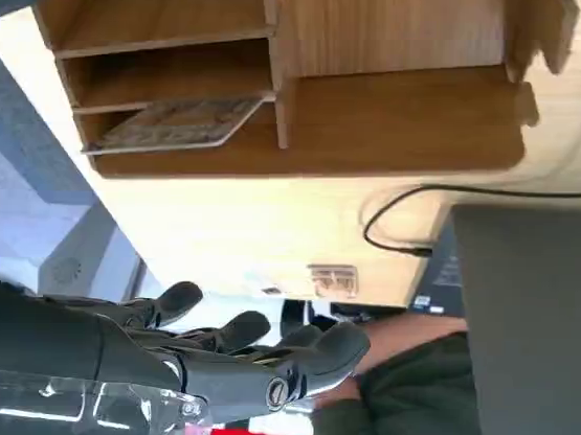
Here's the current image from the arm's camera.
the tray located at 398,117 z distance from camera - 0.205 m
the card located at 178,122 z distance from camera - 0.167 m
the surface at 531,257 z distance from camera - 0.381 m
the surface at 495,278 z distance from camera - 0.366 m
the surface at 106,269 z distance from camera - 1.280 m
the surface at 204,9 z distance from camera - 0.183 m
